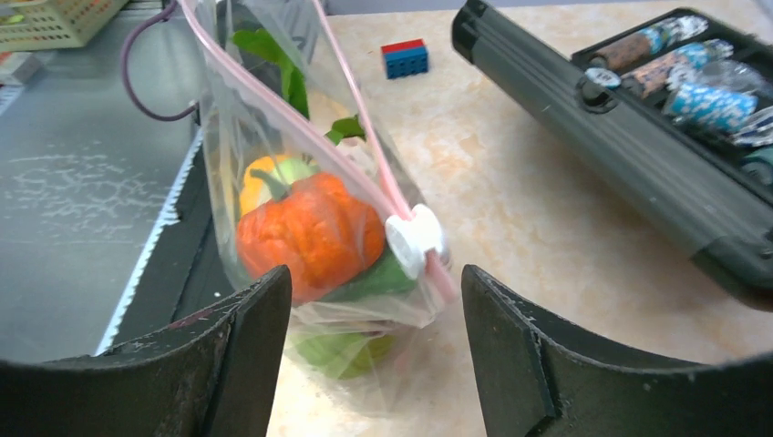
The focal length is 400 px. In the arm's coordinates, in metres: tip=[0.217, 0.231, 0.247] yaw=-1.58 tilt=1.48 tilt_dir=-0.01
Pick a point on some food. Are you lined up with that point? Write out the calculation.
Food: pixel (313, 231)
Spot straight below the gripper: (391, 398)
Error right in the image ≈ -0.030 m
Error up in the image ≈ 0.031 m
Image right, in the arm's axes = (cos(yaw), sin(yaw)) = (cos(-1.58), sin(-1.58)) = (-0.009, -1.000)
Image up, in the arm's axes = (-sin(yaw), cos(yaw)) = (1.000, -0.009)
Move = error right · image right + error up · image up = -0.030 · (-0.009, -1.000) + 0.031 · (1.000, -0.009) = (0.031, 0.030) m
Goal = tip + move = (0.217, 0.231) + (0.031, 0.030) = (0.248, 0.261) m
Distance to move = √(0.031² + 0.030²) = 0.043 m
Lined up (within 0.02 m)? 0.043 ≥ 0.02, so no
